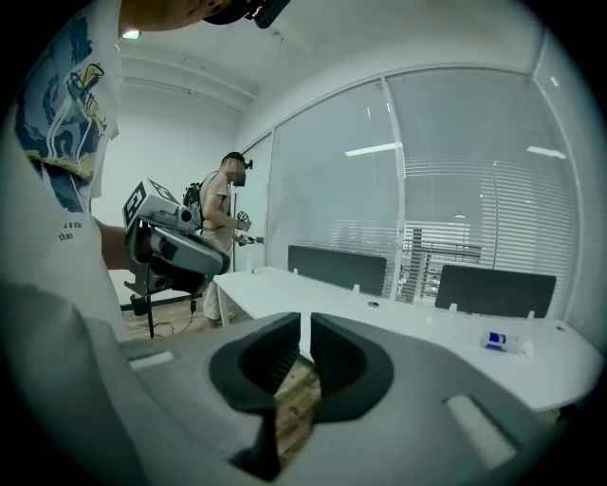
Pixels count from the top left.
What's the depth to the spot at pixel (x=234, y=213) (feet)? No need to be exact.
7

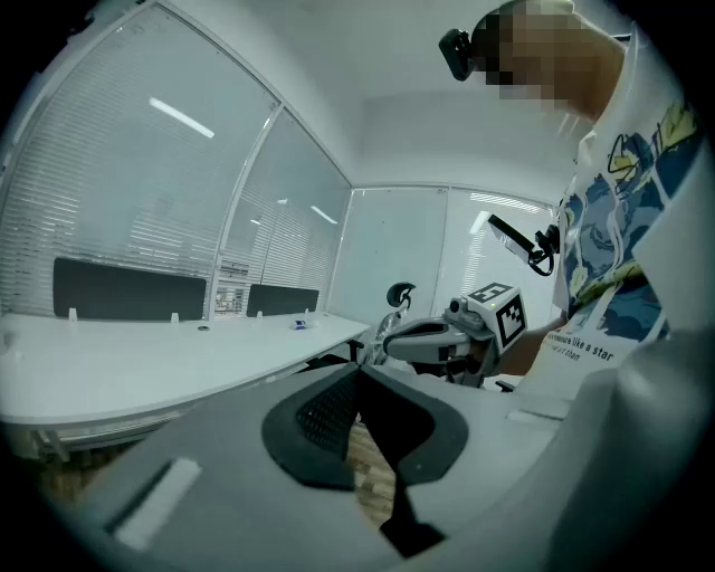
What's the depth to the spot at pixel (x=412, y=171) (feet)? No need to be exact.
6

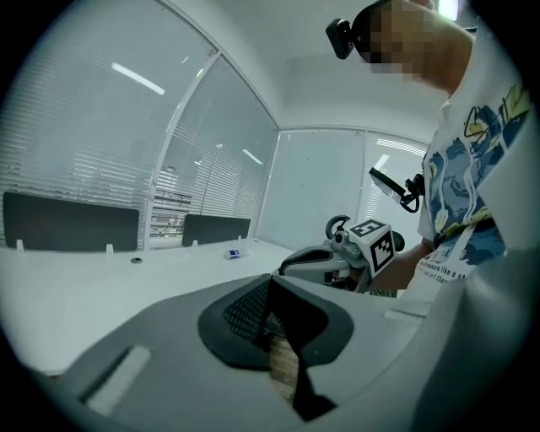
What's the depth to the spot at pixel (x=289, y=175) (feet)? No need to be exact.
5

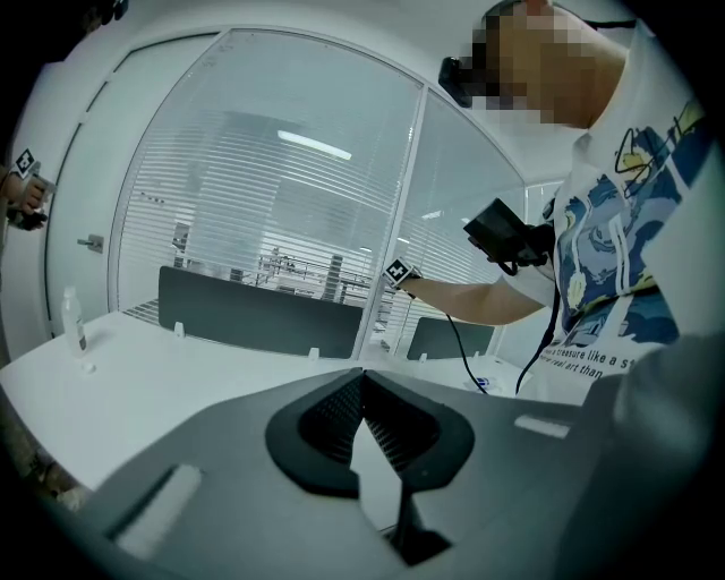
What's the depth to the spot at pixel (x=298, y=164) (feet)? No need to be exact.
2

